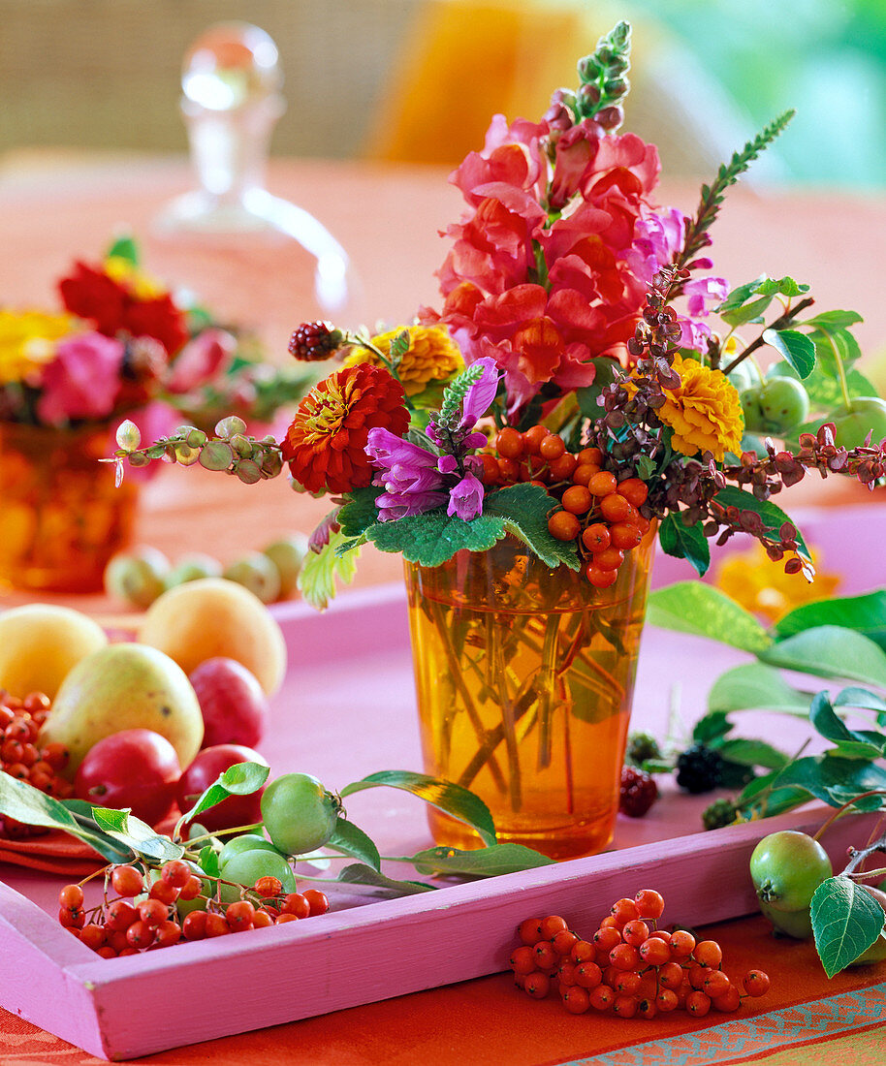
Q: Edge to edge, how wide is the red crab apple at (130,774)? (Unit: mm)
A: 36 millimeters
Q: Ignore everything else; how wide is the green crab apple at (788,870)? (Unit: mm)
A: 33 millimeters
Q: The amber glass vase at (527,691) width? (Unit: mm)
A: 75 millimeters
Q: Report the depth value at the yellow pear at (124,702). (Unit: mm)
A: 763 millimeters
